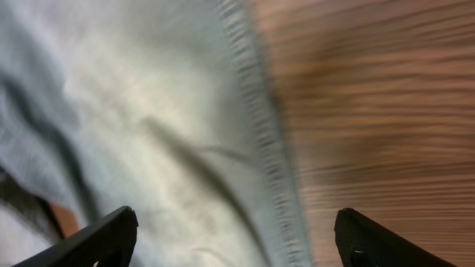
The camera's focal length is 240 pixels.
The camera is 16.1 centimeters above the table.
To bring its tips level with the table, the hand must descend 8.8 centimeters.
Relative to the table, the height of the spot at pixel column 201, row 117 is 0.0 centimeters.
